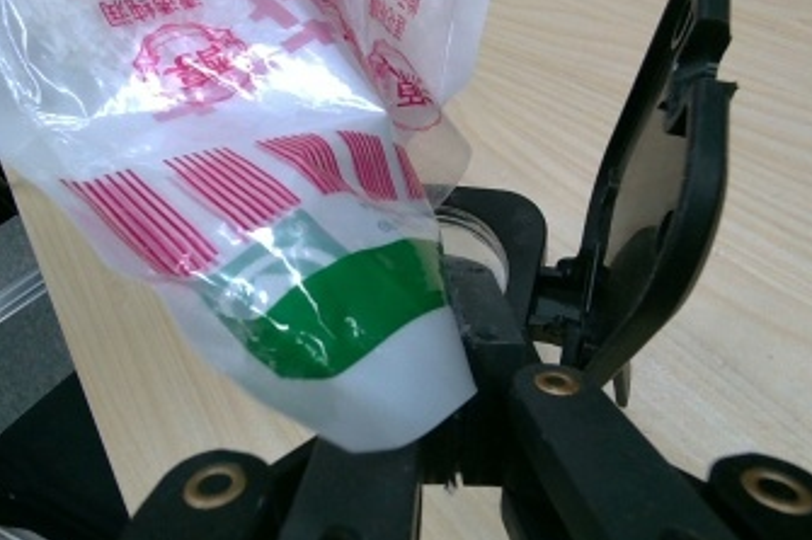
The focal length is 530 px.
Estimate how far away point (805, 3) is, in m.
0.302
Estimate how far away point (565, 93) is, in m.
0.307
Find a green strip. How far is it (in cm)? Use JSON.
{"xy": [362, 296], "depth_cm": 6.3}
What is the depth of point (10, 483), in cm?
33.3
